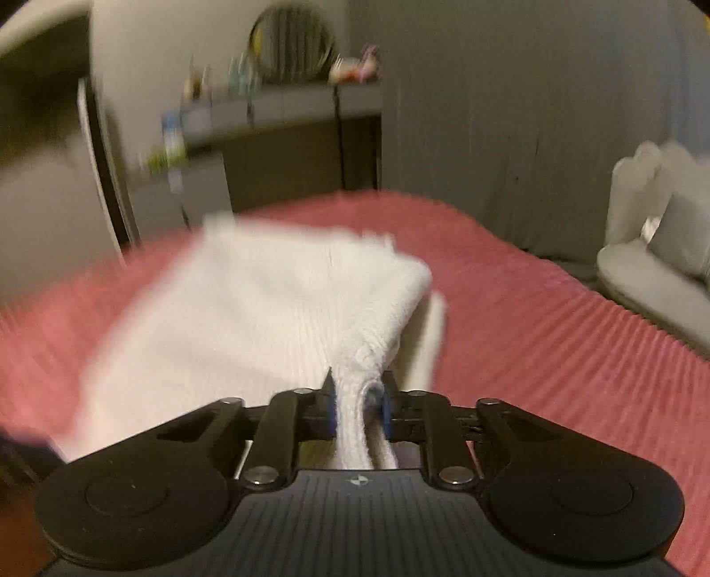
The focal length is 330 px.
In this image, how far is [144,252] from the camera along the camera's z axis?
1.282 feet

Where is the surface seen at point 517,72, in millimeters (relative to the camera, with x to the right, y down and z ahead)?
(484, -697, 754)

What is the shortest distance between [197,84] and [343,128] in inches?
32.00

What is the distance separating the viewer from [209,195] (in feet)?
3.647

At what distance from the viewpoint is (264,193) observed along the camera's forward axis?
5.280 ft

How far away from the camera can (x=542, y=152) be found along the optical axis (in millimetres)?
823

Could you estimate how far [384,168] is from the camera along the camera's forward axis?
57.80 inches

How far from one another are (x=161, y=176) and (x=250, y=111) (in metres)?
0.408

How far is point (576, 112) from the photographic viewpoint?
0.677m

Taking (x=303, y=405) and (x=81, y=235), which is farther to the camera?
(x=81, y=235)

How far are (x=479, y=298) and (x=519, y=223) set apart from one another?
88.7 centimetres

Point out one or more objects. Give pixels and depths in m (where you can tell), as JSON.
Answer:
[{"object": "round mirror", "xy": [289, 45]}, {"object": "white garment", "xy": [266, 311]}, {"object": "pink bedspread", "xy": [533, 320], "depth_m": 0.248}]

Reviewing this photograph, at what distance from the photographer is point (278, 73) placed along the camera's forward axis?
1.283 meters

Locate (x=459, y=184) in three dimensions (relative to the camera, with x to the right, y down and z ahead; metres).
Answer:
(0.369, -0.424, 1.138)

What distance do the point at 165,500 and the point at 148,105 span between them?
5.293 ft

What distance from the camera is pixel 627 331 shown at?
238mm

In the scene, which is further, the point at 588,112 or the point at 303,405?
the point at 588,112

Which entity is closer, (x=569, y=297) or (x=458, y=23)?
(x=569, y=297)
